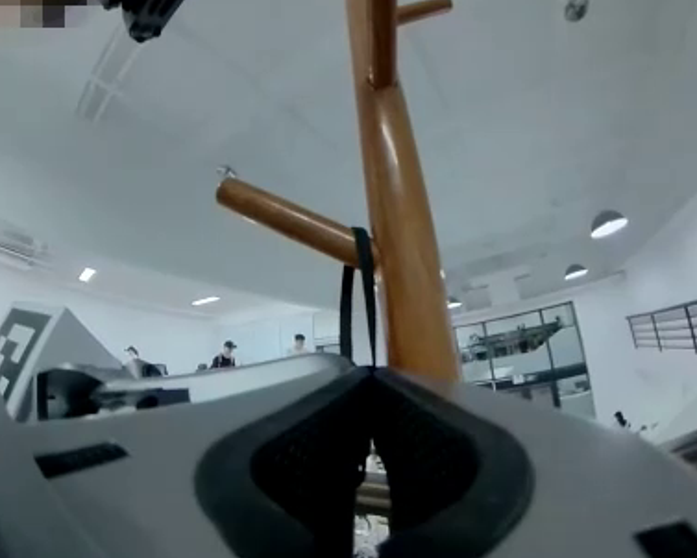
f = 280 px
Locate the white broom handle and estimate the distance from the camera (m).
This image doesn't seem to have a white broom handle in it.
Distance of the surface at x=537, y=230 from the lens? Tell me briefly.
The depth of the surface at x=537, y=230 is 4.67 m.
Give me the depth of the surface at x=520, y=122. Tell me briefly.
Relative to the camera, the surface at x=520, y=122 sits at a depth of 2.54 m.
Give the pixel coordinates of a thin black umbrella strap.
x=361, y=241
